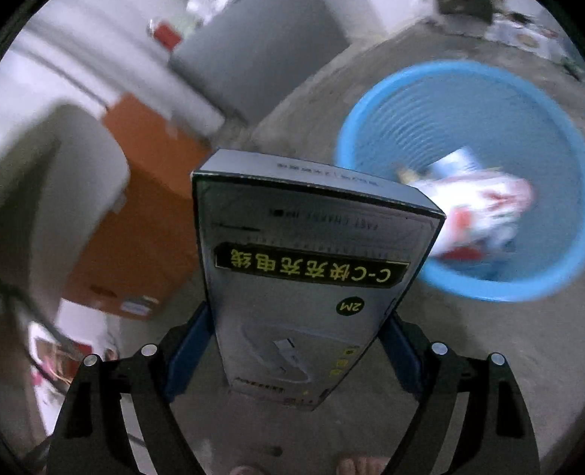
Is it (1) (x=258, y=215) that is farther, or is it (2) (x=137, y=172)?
(2) (x=137, y=172)

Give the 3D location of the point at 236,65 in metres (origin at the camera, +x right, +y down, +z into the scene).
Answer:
(-0.174, -0.535, 0.555)

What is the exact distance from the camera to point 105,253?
39.5 centimetres

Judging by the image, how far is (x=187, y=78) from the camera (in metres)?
0.591

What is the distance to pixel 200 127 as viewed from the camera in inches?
34.37

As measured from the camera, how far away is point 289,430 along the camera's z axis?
319mm

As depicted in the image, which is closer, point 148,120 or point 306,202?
point 306,202

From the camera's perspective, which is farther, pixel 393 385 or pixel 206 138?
pixel 206 138

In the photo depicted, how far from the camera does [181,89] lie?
0.700 meters

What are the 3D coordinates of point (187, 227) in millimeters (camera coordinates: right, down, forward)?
(-236, -22, 481)

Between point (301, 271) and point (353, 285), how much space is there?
0.78 inches

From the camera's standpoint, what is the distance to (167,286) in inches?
22.85

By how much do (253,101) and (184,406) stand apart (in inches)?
38.13

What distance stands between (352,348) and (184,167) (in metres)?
0.576

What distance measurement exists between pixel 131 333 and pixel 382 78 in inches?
50.81

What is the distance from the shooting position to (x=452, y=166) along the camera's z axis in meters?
0.236

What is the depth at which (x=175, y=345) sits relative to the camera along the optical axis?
0.244 ft

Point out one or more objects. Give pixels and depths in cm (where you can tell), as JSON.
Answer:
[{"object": "grey charging-cable box", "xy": [306, 265]}, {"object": "blue basket", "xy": [557, 273]}, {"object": "orange cardboard box", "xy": [145, 205], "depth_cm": 38.8}]
